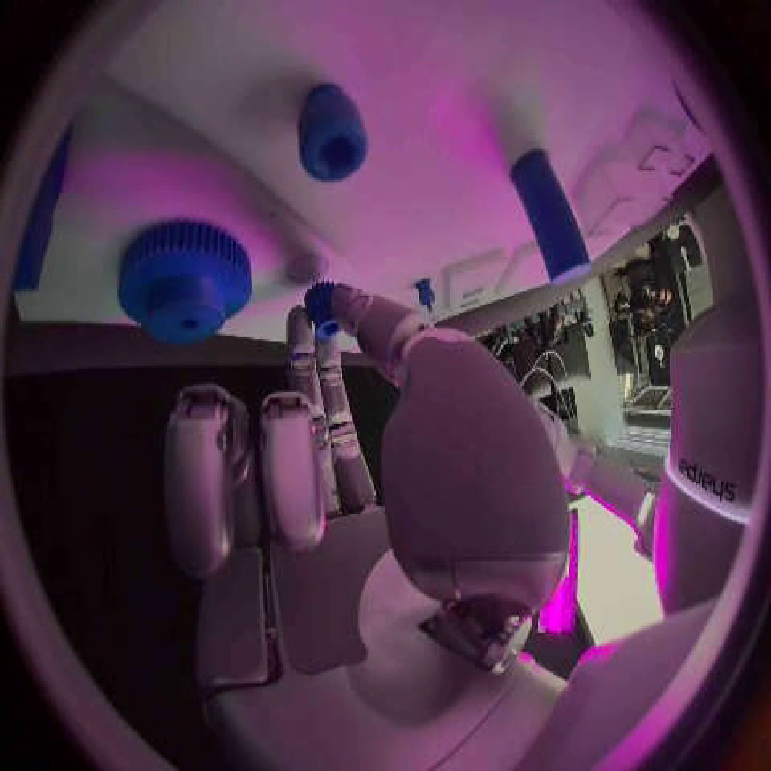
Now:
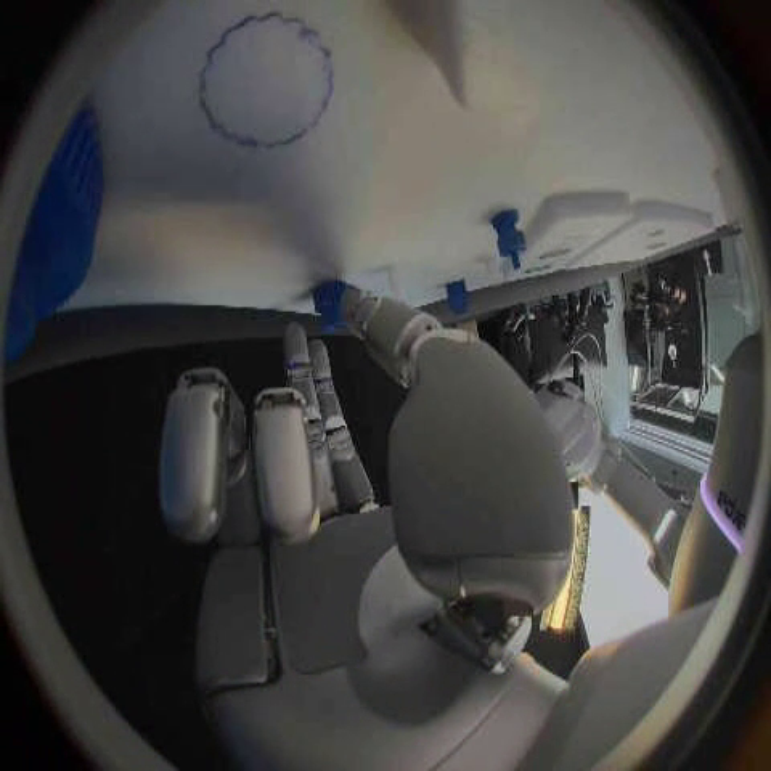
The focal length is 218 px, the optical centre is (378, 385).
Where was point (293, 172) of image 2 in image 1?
[309, 286]
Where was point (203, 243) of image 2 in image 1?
[265, 310]
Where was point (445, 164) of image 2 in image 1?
[373, 273]
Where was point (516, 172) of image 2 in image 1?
[412, 265]
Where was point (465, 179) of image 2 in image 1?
[386, 275]
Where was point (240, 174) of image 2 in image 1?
[289, 288]
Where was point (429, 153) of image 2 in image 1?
[364, 272]
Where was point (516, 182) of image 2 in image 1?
[415, 268]
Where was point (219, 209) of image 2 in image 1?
[277, 298]
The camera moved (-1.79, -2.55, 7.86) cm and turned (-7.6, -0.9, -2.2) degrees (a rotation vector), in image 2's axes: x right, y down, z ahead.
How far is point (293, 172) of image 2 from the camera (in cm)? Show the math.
Same point in image 1: (309, 286)
Lens distortion: too large to triangulate
Depth ≈ 4.1 cm
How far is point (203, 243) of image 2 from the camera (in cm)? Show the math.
Same point in image 1: (265, 310)
Lens distortion: too large to triangulate
Depth ≈ 5.0 cm
